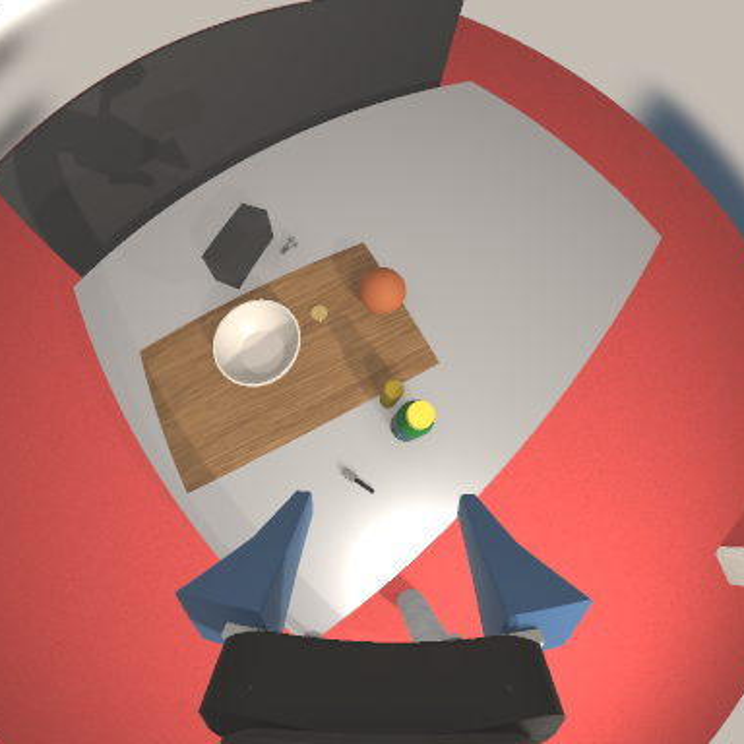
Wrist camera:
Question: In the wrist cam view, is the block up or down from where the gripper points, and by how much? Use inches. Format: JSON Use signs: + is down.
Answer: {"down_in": -6.1}

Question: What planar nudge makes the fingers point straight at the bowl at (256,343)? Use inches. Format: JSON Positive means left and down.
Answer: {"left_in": 7.4, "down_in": -0.5}

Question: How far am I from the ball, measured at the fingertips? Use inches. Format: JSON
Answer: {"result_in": 13.3}

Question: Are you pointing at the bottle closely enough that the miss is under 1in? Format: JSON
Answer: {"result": false}

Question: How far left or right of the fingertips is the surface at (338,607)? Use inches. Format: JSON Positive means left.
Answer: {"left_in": 2.7}

